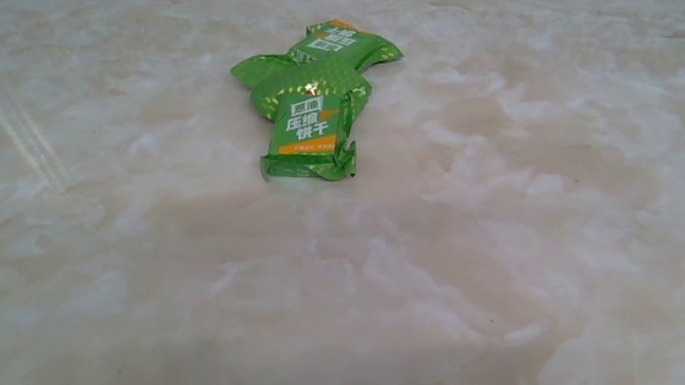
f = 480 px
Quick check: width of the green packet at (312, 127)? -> 1.4 inches
